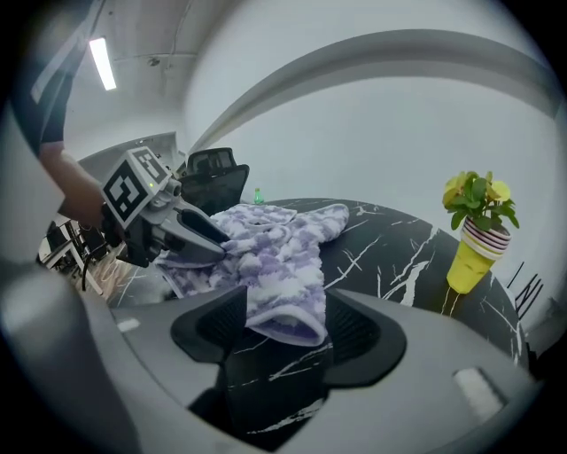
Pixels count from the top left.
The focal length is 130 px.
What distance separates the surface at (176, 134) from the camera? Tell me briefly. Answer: Maybe 234.4 cm.
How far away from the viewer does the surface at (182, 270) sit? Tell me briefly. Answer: 17.9 cm.
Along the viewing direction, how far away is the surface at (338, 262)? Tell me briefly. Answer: Maybe 20.6 cm.
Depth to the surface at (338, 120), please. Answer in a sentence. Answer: It's about 61.0 cm away.
